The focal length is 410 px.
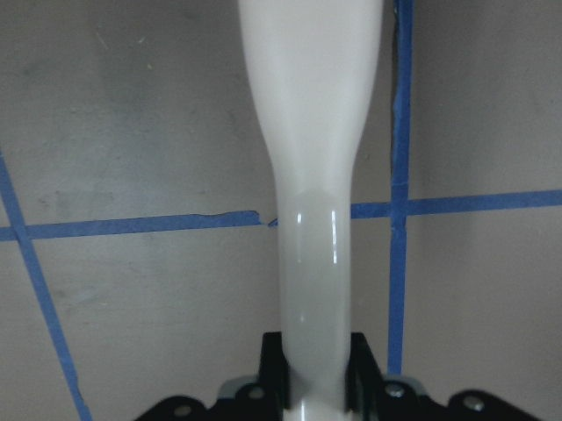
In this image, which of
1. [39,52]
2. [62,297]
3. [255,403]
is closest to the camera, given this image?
[255,403]

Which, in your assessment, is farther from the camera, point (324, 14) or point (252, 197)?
point (252, 197)

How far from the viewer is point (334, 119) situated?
4.87 inches

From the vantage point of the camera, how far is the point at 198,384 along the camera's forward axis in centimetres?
30.4

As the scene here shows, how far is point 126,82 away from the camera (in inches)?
8.74

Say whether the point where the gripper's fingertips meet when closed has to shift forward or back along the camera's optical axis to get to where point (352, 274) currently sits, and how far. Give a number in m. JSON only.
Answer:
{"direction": "forward", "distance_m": 0.102}

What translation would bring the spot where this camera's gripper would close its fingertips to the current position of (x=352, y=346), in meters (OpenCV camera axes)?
(0.013, -0.009, -0.013)

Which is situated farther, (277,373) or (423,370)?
(423,370)

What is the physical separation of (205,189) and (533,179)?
0.626 ft

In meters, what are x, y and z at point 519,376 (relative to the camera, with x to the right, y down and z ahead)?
(0.169, 0.118, 0.289)

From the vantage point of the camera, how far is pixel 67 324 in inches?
11.32

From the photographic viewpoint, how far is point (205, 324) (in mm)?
282

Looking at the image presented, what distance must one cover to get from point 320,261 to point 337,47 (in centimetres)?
6.5

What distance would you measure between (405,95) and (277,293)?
0.477 feet

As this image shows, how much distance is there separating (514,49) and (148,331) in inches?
11.09

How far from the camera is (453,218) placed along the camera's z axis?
0.245 meters

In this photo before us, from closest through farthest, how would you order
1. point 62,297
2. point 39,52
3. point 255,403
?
point 255,403, point 39,52, point 62,297

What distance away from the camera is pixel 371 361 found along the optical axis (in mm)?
133

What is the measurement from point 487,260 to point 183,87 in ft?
0.688

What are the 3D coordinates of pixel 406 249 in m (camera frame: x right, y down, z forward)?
(0.077, 0.023, 0.254)

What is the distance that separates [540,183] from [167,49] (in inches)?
8.72

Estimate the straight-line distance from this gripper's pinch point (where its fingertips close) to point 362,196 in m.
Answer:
0.111

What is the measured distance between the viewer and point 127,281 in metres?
0.271

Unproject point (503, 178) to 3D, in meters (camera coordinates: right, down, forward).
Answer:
(0.127, -0.019, 0.234)

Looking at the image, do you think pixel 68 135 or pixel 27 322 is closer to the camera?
pixel 68 135

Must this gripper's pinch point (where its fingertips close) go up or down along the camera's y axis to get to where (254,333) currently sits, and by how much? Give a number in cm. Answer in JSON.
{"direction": "down", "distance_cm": 2.7}

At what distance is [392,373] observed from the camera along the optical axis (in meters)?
0.292
